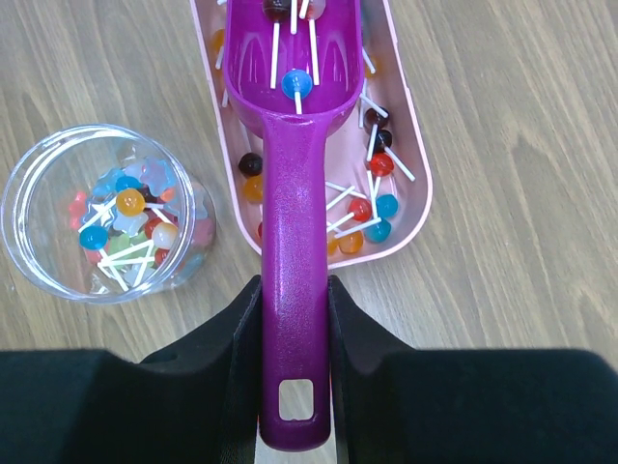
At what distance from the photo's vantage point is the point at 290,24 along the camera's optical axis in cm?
18.4

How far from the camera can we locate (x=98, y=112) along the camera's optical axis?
0.764 ft

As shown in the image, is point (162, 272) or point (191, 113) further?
point (191, 113)

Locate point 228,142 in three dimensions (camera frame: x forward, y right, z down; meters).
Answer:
(0.198, -0.044, -0.048)

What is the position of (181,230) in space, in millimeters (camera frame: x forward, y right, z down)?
(176, -61, -2)

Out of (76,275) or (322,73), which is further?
(76,275)

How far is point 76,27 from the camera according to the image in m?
0.235

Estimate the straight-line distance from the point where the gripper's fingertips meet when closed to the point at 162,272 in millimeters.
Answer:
68

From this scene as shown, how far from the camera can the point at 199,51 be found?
0.237 metres

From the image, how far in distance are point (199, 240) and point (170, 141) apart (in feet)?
0.228

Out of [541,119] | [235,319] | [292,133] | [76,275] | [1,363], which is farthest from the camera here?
[541,119]

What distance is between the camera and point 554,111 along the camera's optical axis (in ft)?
0.799

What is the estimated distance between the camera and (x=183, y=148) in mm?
234

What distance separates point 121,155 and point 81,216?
0.141 ft

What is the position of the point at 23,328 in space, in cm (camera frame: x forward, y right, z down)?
(22.4, -17.2, 5.6)

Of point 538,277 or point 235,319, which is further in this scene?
point 538,277

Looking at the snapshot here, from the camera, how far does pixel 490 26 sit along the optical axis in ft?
0.805

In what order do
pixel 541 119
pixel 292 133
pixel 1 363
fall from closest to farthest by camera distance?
pixel 1 363
pixel 292 133
pixel 541 119

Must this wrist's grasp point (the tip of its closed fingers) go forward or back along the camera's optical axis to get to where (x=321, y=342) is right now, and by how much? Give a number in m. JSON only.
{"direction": "back", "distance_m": 0.031}

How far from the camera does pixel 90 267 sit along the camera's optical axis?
0.225 metres

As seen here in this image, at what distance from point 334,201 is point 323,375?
125 mm

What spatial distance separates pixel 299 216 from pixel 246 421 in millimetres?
63

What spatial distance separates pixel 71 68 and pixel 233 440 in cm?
25.2

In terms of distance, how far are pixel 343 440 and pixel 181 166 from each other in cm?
14.6

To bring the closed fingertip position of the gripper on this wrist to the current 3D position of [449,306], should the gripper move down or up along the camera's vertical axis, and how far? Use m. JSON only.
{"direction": "down", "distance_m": 0.025}

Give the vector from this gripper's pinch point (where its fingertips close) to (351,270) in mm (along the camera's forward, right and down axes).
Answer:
(84, 30, 2)

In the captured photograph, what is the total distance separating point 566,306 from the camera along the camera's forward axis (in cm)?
23.7
